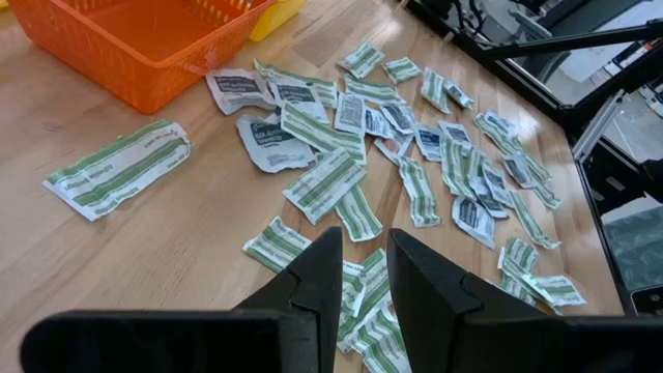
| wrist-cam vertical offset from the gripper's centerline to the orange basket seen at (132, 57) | Up: 6.1 cm |
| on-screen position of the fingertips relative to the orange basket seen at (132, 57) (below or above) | Below |
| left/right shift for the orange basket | Left: 12.3 cm |
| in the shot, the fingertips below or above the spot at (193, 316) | Above |
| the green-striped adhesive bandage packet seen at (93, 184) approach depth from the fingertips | 8.4 cm |
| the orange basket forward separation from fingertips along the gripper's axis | 10.2 cm |
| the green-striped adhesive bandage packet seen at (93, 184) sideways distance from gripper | Left: 14.9 cm |
